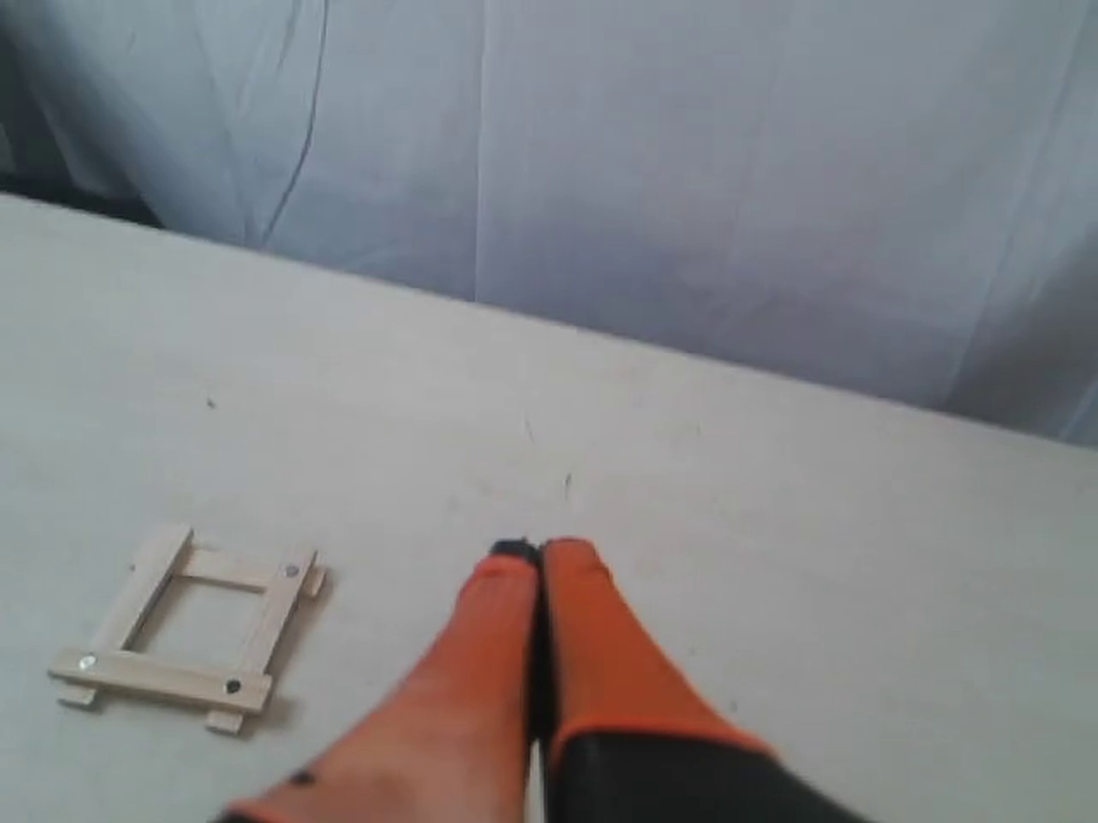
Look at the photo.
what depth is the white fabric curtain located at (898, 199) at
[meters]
0.702
